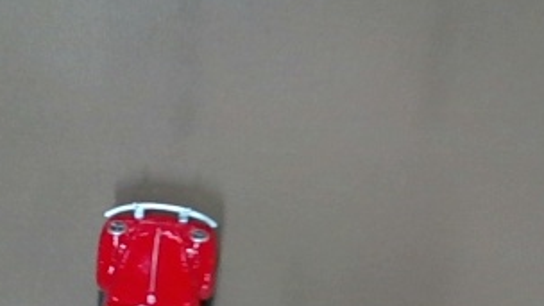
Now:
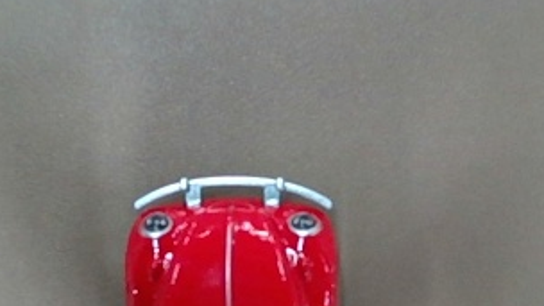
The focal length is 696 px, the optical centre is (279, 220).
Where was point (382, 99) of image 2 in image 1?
[293, 173]
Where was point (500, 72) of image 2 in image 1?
[360, 165]
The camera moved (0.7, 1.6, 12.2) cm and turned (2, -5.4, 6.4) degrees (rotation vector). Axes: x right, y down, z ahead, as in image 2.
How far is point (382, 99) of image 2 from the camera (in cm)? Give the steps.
Same point in image 1: (293, 173)
Lens distortion: small
With the camera's turn undone = (293, 173) rotated by (-2, 5.4, -6.4) degrees = (355, 192)
Parallax in y = 192 − 99 = 93 px
Pixels from centre = 192 − 220 = -28 px
Depth = (focal length × move down − pixels from centre × move ahead) / parallax = (696 × 1.6 − (-28) × 12.2) / 93 = (1113.6 − (-341.6)) / 93 = 1455.2 / 93 = 15.6 cm
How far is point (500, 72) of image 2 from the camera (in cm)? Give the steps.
Same point in image 1: (360, 165)
Lens distortion: small
With the camera's turn undone = (360, 165) rotated by (-2, 5.4, -6.4) degrees = (422, 176)
Parallax in y = 176 − 72 = 104 px
Pixels from centre = 176 − 220 = -44 px
Depth = (focal length × move down − pixels from centre × move ahead) / parallax = (696 × 1.6 − (-44) × 12.2) / 104 = (1113.6 − (-536.8)) / 104 = 1650.4 / 104 = 15.9 cm
